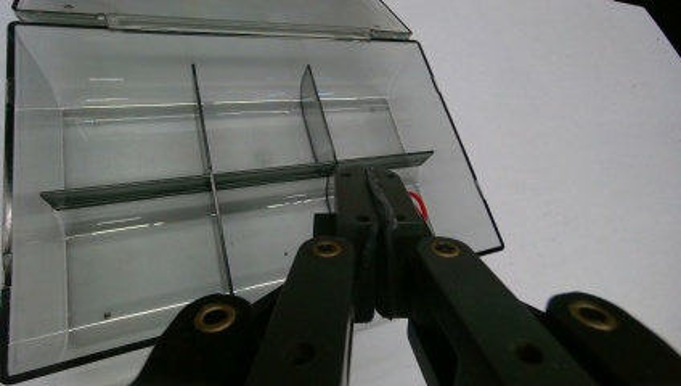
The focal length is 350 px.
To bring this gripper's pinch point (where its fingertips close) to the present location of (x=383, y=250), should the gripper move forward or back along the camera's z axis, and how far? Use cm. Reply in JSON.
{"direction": "back", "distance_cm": 2.9}

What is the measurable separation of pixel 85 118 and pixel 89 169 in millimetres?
27

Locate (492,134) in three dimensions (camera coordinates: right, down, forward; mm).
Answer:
(109, -42, 249)

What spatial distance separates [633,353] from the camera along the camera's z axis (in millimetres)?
50

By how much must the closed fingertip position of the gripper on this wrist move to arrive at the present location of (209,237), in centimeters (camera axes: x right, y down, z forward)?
(-7.1, 1.8, 5.0)

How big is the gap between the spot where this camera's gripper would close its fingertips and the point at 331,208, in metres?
0.076

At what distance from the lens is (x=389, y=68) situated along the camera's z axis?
8.35 inches

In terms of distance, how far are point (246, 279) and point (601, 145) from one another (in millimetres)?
303

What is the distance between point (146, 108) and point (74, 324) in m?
0.102

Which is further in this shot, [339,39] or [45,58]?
[339,39]

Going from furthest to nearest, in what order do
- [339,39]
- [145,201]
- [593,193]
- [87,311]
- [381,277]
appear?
1. [593,193]
2. [339,39]
3. [145,201]
4. [87,311]
5. [381,277]

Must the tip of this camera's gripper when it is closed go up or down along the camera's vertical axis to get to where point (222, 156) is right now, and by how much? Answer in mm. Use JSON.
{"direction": "up", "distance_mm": 21}

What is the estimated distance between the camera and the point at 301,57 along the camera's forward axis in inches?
7.49

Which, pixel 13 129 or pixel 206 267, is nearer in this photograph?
pixel 13 129

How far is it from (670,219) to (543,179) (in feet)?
0.437

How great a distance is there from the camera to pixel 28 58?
13.3 centimetres

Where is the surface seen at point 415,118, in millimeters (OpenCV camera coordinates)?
(44, -44, 206)

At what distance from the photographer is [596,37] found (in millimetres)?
358

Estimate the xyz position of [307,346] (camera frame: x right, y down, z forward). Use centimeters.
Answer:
(-0.5, 2.2, 5.1)

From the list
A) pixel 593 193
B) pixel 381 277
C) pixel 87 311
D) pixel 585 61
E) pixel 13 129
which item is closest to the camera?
pixel 381 277

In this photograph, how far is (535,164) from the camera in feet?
0.830

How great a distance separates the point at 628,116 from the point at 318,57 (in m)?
0.308

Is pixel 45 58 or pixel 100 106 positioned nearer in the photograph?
pixel 45 58

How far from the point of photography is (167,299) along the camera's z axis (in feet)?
0.481

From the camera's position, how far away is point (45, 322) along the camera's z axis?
0.117 m

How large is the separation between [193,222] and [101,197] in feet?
0.124

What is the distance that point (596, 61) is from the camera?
339mm
